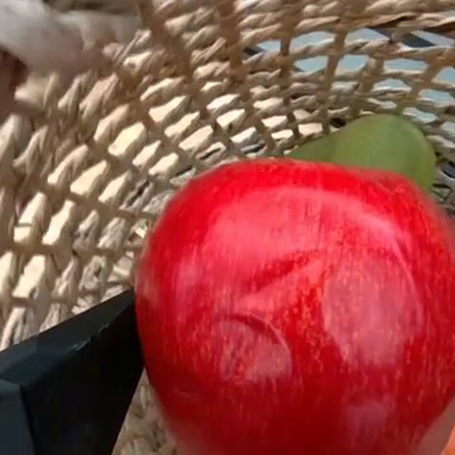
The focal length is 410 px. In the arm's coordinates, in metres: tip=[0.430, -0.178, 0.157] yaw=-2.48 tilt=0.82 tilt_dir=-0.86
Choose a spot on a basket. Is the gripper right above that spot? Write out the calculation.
Basket: pixel (54, 108)
Going straight down, the gripper lands at: (303, 299)
Gap right in the image ≈ -0.075 m
Gap up in the image ≈ 0.057 m
Image right, in the arm's axes = (cos(yaw), sin(yaw)) = (cos(-2.48), sin(-2.48)) = (-0.789, -0.614)
Image up, in the arm's axes = (-sin(yaw), cos(yaw)) = (0.614, -0.789)
Move = gap right × image right + gap up × image up = -0.075 × (-0.789, -0.614) + 0.057 × (0.614, -0.789) = (0.094, 0.001) m
Target = tip + move = (0.430, -0.178) + (0.094, 0.001) = (0.524, -0.177) m
Length of the move = √(0.094² + 0.001²) = 0.094 m
Lined up (within 0.02 m)? 0.094 ≥ 0.02, so no
